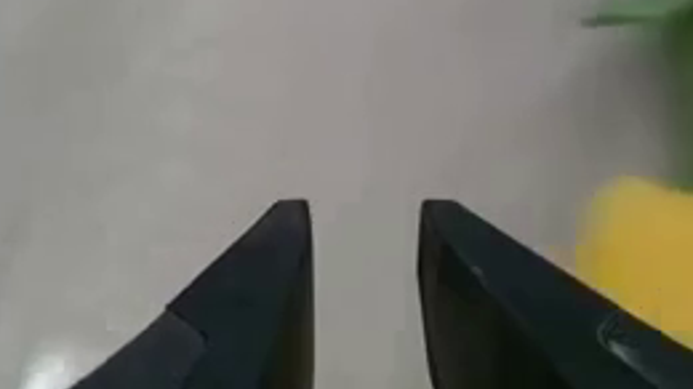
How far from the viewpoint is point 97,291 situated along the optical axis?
0.635 ft

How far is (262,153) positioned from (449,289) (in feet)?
0.414

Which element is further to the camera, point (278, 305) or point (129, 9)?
point (129, 9)

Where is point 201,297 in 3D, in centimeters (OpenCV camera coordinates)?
(-1.3, 0.9, 7.9)

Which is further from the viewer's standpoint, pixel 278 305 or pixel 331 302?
pixel 331 302

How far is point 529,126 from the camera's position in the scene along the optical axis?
0.749 feet

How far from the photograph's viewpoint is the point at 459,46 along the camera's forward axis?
234mm

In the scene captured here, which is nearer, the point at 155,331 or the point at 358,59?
the point at 155,331

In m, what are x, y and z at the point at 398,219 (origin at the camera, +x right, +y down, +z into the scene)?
(0.012, 0.006, 0.213)

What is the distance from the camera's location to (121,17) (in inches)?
8.62

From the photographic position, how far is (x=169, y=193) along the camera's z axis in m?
0.205

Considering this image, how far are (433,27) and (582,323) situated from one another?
0.554ft

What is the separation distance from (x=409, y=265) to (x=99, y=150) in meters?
0.079

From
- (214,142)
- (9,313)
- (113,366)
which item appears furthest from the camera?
(214,142)

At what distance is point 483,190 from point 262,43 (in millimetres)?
68

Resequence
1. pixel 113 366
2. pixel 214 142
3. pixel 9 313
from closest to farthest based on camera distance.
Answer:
pixel 113 366
pixel 9 313
pixel 214 142

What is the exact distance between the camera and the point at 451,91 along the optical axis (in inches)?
8.98

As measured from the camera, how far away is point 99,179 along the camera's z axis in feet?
0.665

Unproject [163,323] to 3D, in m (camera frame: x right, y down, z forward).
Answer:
(-0.016, 0.011, 0.074)

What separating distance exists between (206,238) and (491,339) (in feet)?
0.428

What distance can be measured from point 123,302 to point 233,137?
4.8 cm

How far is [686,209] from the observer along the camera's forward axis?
0.636ft

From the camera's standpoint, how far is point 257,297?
0.260 feet
